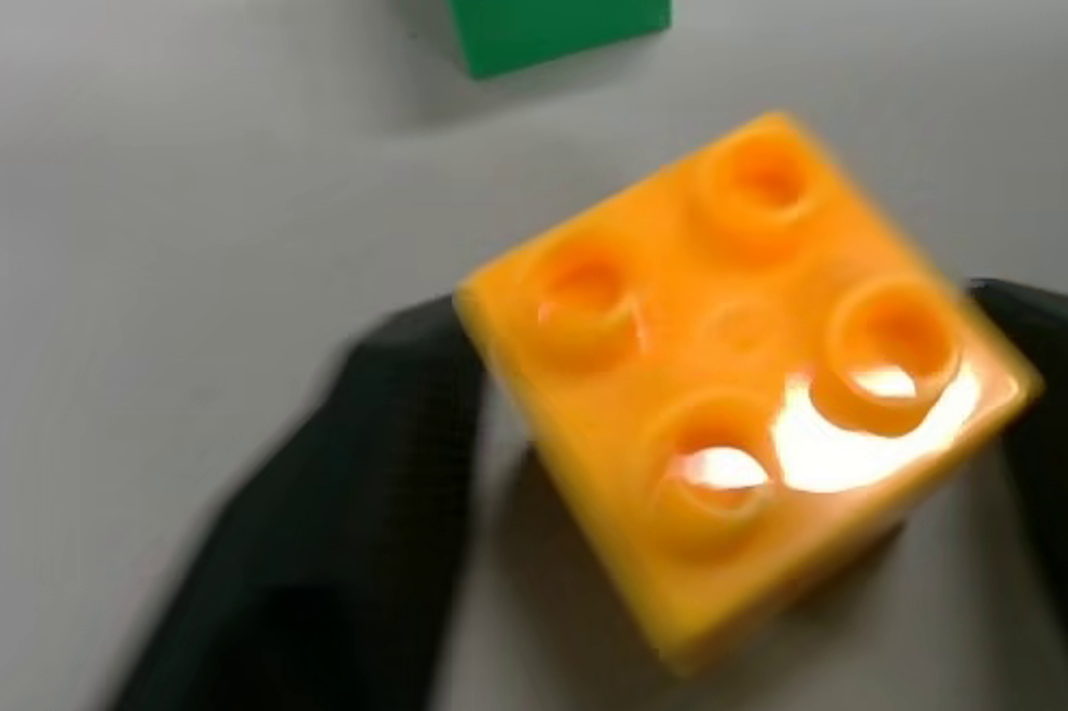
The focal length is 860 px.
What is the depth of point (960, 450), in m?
0.068
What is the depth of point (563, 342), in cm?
7.0
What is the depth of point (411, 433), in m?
0.072
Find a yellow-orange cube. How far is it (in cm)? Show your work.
Pixel: (742, 374)
Opposite edges: (561, 488), (906, 238)
Apparent size = √((906 - 561)² + (488 - 238)²) = 426 px
Real size ≈ 3.6 cm
Distance from the camera = focal length × real size / apparent size = 860 × 3.6 / 426 = 7.3 cm
